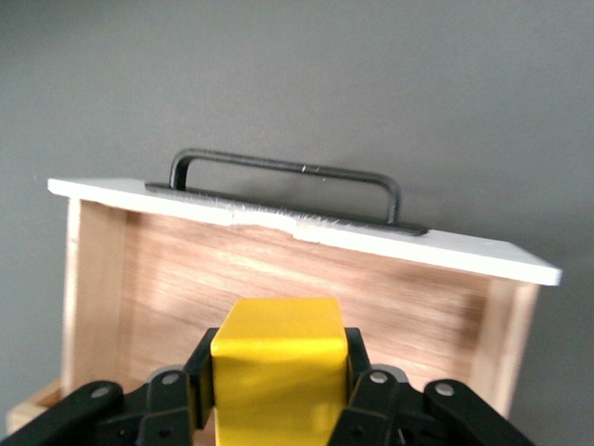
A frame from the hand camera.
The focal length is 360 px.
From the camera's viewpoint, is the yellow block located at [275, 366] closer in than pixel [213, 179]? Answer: yes
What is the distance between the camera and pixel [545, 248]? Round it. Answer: 0.35 m
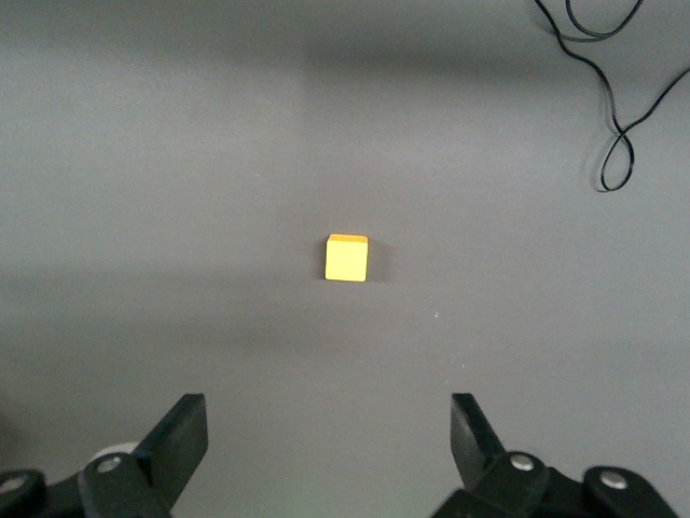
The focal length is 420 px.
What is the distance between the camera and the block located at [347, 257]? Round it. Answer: 0.52 m
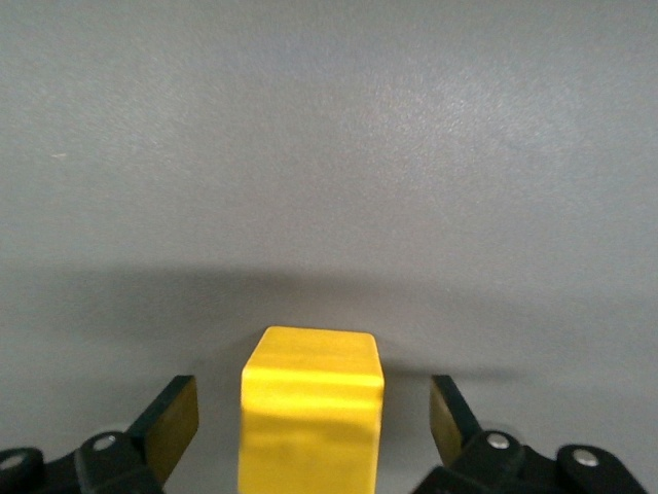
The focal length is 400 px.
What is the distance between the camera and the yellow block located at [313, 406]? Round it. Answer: 0.13 m
